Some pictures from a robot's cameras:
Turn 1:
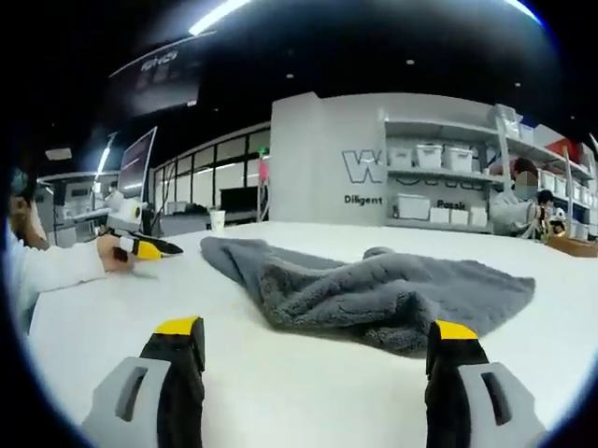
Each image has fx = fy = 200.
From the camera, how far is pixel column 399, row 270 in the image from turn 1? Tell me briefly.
Close to 22.0 cm.

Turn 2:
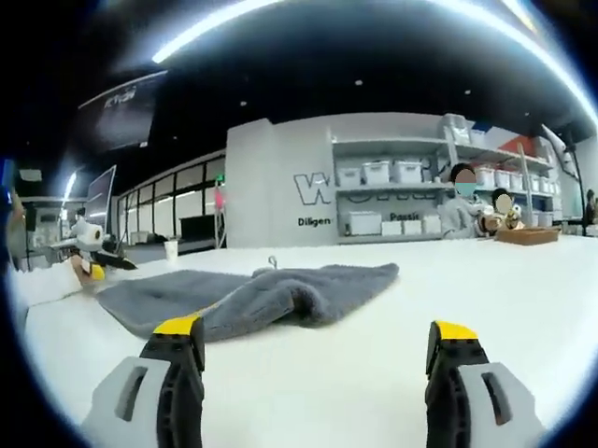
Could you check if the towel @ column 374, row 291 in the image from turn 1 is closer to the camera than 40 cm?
Yes

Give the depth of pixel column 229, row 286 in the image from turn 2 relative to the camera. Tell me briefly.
The depth is 35.4 cm.

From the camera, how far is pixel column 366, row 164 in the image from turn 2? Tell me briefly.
Looks like 200.4 cm.

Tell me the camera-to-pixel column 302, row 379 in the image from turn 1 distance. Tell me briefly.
Roughly 10.6 cm from the viewpoint.

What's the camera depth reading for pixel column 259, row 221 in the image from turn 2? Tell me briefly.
286.1 cm.

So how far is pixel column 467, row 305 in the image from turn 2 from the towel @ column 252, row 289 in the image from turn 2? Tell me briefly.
30.5 cm or so.

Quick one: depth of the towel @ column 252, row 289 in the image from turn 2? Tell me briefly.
25.3 cm or so.

